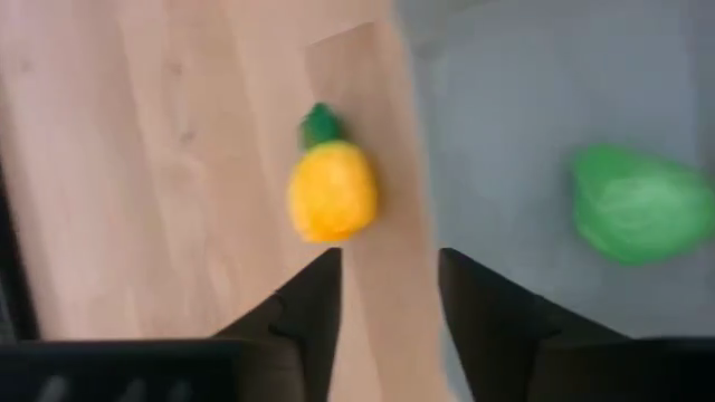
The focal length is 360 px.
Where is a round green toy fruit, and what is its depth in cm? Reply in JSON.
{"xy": [644, 202], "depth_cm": 14.2}
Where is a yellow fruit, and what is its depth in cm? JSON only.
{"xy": [331, 191], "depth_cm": 18.6}
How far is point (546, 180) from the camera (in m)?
0.194
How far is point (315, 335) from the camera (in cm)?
7.1
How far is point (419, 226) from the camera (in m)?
0.217
